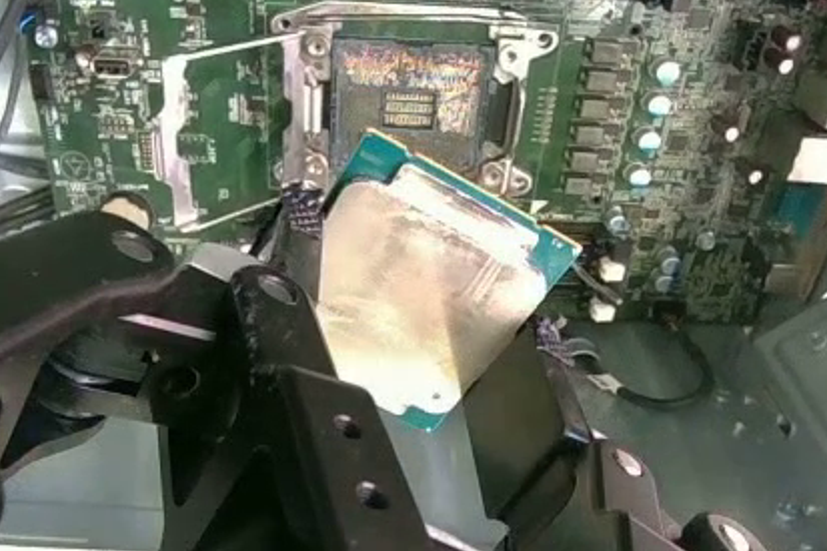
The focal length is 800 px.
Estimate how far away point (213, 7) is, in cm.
28.2
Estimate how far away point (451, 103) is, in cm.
29.6
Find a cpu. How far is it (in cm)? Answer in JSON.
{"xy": [421, 297], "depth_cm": 14.2}
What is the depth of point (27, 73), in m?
0.310
